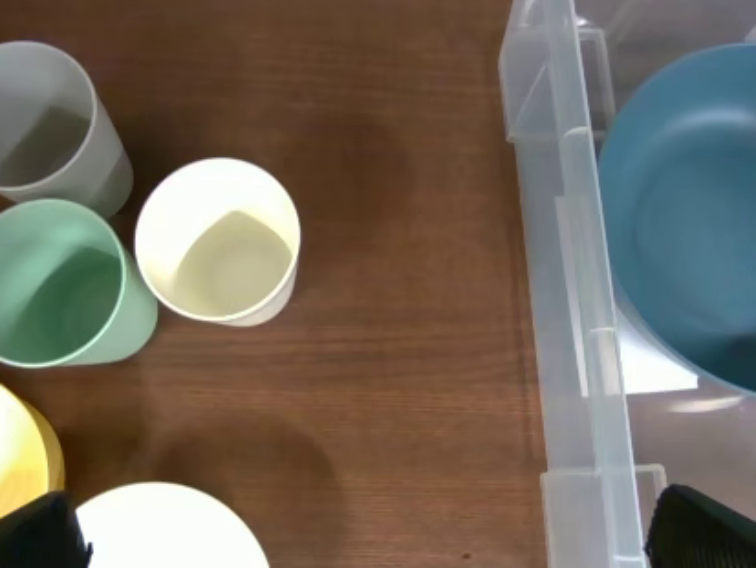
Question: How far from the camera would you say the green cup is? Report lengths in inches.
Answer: 13.1 in

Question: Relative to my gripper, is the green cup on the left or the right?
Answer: left

